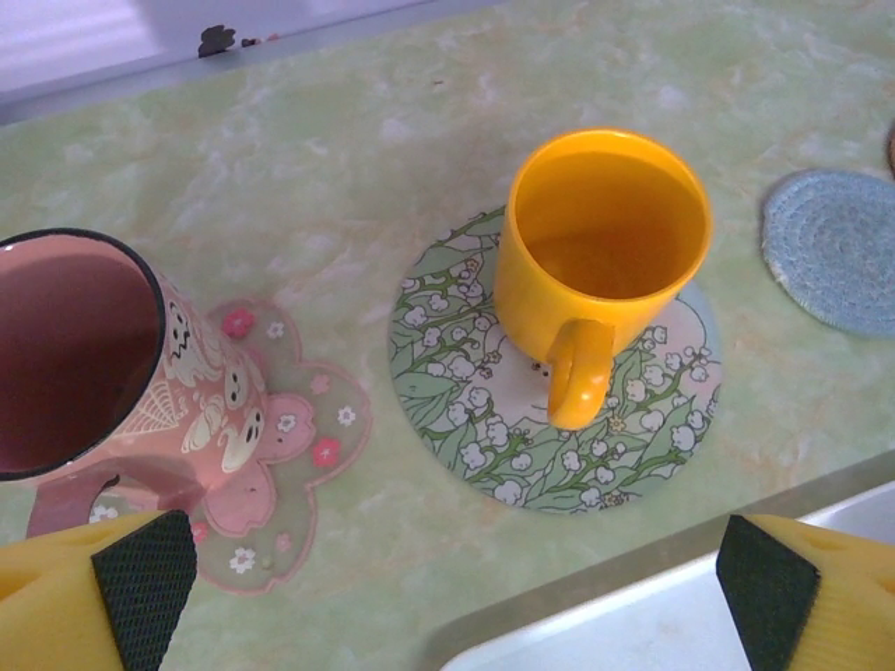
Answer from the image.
**side-to-side offset of the yellow cup at [602, 250] from fingertips
Use metres.**
Right 0.079 m

**side-to-side offset of the round floral coaster at [477, 406] from fingertips
Use metres.**
Right 0.011 m

**side-to-side offset of the pink flower coaster at [301, 420] from fingertips
Use metres.**
Left 0.081 m

**side-to-side offset of the pink cup at [83, 365] from fingertips
Use metres.**
Left 0.171 m

